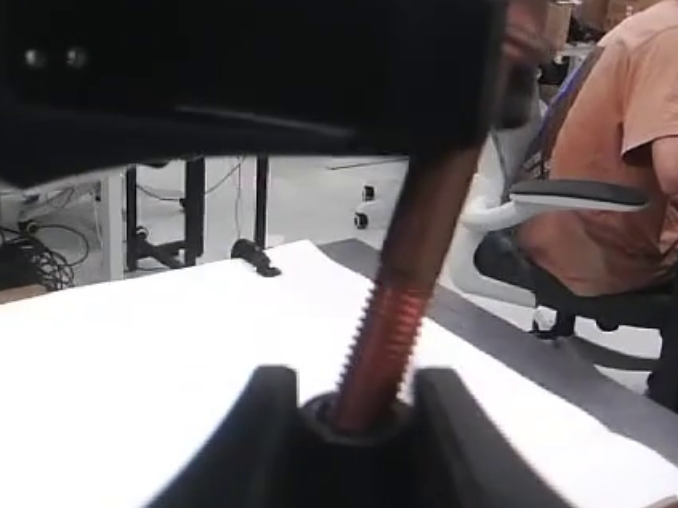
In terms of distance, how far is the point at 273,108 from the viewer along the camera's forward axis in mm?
103

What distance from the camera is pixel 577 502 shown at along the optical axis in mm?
516

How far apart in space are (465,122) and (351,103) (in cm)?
1.5

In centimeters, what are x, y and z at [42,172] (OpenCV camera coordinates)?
(-4.2, -1.2, 11.2)

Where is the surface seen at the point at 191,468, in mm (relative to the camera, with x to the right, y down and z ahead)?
(-16, 23, 89)

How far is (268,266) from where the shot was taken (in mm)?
820

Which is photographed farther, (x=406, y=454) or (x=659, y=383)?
(x=659, y=383)

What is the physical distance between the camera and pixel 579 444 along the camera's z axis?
575 mm

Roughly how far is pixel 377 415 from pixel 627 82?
1.417m

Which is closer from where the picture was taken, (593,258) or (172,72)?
(172,72)

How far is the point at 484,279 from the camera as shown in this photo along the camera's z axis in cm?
167.8

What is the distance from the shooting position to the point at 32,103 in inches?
4.27

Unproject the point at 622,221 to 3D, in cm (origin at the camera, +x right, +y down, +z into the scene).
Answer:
(52.9, -6.0, 146.0)

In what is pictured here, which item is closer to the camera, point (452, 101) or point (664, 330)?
point (452, 101)

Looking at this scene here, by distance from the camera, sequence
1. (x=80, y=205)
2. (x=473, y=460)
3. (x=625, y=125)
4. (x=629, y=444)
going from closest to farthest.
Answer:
(x=473, y=460) < (x=629, y=444) < (x=625, y=125) < (x=80, y=205)

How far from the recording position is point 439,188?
100 mm

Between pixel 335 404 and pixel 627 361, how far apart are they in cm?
184.9

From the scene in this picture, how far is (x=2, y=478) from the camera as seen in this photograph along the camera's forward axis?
50.2cm

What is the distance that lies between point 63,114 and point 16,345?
1.935 feet

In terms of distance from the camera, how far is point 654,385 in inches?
58.08

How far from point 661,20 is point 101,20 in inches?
58.58

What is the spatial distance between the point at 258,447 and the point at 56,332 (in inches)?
24.54

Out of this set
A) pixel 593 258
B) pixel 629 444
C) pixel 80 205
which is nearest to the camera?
pixel 629 444
